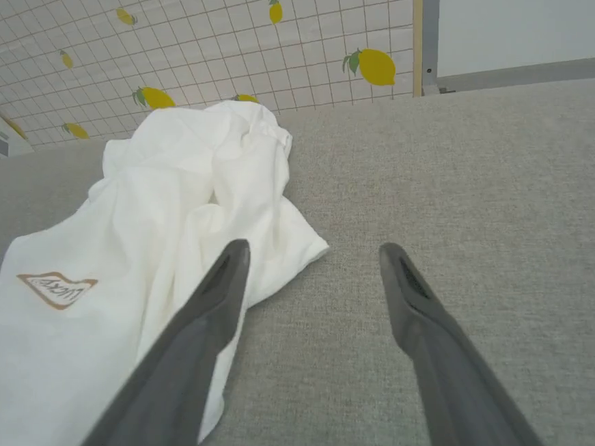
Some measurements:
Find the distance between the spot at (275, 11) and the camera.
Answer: 0.725 metres.
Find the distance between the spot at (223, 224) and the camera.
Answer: 0.191 metres.
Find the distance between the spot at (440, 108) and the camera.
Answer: 0.300 metres.
